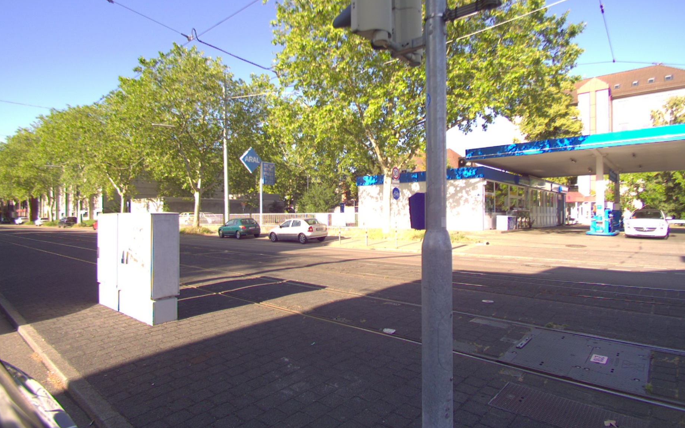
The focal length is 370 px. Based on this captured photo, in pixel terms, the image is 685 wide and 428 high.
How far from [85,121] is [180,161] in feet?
54.5

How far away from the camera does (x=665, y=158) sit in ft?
77.4

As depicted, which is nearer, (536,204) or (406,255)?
(406,255)

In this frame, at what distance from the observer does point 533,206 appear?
31.6 metres

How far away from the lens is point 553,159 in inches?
927

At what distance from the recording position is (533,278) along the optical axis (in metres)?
8.00

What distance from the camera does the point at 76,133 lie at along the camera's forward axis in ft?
128

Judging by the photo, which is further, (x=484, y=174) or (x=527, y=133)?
(x=527, y=133)

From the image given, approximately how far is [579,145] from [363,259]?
14.3 meters

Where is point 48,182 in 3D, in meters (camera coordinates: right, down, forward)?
(-47.16, -4.90, 59.31)

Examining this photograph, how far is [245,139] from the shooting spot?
3404 cm

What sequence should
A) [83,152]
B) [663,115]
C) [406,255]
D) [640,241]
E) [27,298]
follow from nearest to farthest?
[27,298] < [406,255] < [640,241] < [83,152] < [663,115]

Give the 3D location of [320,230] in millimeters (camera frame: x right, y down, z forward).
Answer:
(-1272, 918, 21393)

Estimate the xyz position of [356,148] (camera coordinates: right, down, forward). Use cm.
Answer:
(92, -432, 2550)

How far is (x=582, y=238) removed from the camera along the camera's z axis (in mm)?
18967

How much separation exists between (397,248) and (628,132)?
12335 mm

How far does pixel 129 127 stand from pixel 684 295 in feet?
103

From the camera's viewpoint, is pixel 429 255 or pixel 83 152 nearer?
pixel 429 255

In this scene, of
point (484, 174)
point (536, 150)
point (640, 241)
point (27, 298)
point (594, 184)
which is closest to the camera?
point (27, 298)

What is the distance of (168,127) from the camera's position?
30.1 metres

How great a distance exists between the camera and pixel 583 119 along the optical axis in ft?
166

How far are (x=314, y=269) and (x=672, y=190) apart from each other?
50.4 meters

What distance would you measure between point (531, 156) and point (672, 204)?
32460 mm
